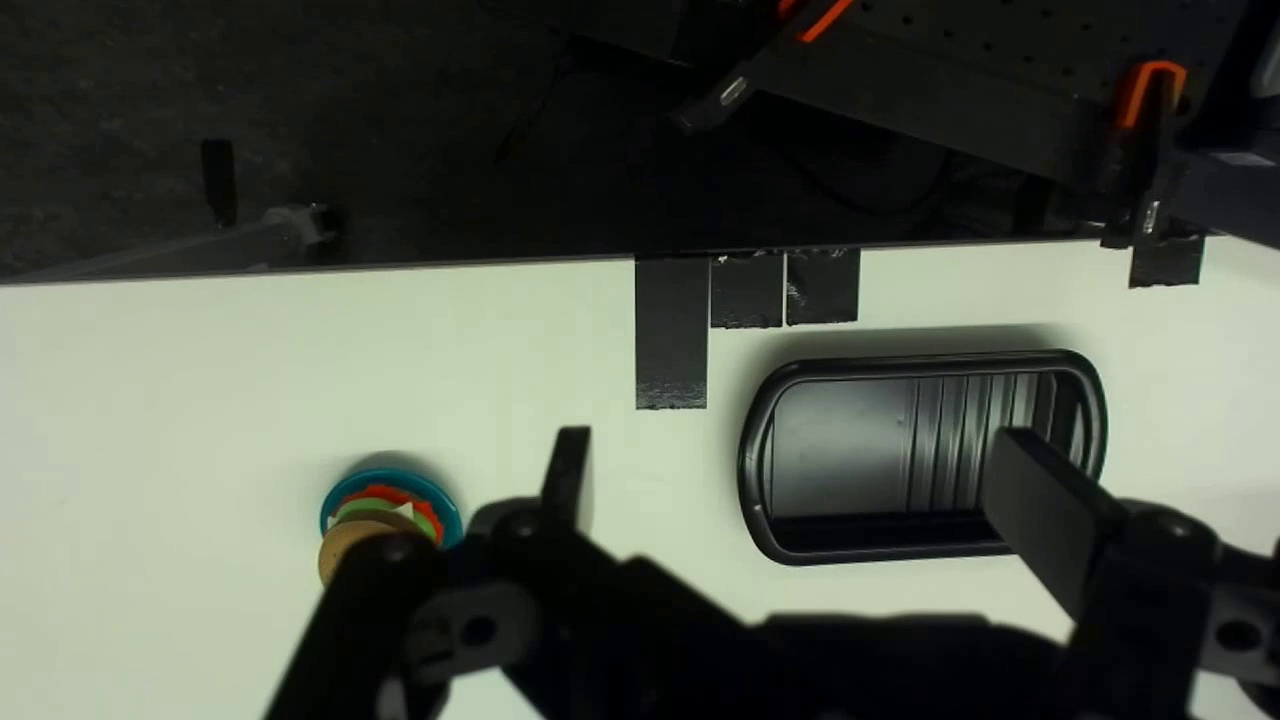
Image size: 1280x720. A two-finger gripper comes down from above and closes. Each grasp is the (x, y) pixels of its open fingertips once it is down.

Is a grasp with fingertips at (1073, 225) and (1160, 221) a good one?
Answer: Yes

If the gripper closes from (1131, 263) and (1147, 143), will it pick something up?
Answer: No

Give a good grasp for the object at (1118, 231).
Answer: [[1114, 123], [1183, 198]]

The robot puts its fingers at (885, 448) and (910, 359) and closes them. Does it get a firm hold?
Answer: No

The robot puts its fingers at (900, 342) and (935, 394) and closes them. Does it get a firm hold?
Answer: No

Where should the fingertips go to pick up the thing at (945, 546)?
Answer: [[916, 401], [921, 335]]

